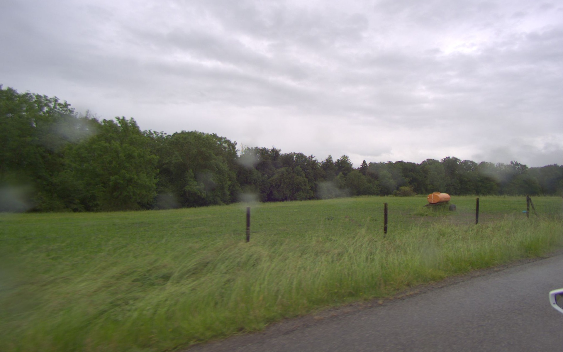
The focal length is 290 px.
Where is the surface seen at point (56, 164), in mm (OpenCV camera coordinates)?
(-36469, -2111, 46328)

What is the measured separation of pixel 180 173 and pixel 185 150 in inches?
240

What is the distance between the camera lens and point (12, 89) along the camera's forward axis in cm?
4769

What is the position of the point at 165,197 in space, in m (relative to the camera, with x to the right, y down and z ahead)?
(-26.89, 4.31, 65.73)

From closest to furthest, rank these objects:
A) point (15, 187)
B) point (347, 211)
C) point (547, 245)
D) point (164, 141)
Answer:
point (547, 245) < point (347, 211) < point (15, 187) < point (164, 141)

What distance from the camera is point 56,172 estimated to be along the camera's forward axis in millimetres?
44727

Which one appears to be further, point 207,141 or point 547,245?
point 207,141

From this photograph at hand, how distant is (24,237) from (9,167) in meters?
46.2

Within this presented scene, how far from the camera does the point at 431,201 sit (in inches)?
843

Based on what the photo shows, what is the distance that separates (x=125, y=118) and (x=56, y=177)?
15675 millimetres

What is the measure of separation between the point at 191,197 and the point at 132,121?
31.9 meters

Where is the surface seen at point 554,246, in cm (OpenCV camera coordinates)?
(739, 179, 789)

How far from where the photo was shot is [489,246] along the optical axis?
279 inches

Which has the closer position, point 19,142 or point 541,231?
point 541,231

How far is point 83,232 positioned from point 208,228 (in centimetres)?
493

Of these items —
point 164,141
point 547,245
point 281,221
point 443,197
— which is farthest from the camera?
point 164,141

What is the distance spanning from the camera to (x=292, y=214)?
1862 cm

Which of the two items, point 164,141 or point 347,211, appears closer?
point 347,211

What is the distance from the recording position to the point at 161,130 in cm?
7178

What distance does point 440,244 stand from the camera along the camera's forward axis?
7.09 m

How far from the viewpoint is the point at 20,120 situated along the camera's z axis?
130 feet

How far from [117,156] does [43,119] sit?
2162 cm

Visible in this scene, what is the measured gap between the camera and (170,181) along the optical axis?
70.3 metres
